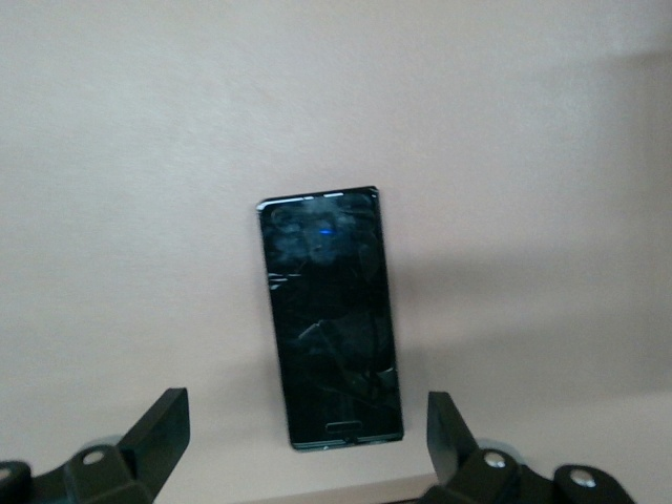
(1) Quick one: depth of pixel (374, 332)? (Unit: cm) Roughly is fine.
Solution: 25
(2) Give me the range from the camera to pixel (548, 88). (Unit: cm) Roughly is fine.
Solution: 24
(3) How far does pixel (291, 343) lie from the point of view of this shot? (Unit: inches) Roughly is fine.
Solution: 10
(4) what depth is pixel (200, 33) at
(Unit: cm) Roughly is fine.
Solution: 23
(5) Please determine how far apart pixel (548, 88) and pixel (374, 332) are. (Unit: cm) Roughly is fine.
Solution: 18
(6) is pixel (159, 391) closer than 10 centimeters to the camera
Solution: No
